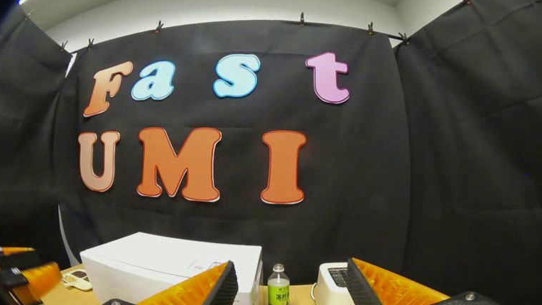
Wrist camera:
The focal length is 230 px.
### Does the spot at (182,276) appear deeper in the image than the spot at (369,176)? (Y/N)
N

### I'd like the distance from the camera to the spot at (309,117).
86.4 centimeters

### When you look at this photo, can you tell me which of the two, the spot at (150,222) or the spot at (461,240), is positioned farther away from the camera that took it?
the spot at (150,222)

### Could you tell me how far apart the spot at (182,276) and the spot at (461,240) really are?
84.9 centimeters

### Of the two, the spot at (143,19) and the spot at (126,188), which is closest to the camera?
the spot at (126,188)

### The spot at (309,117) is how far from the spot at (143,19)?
120.4 centimeters

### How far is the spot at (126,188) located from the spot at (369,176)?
99.4 centimeters

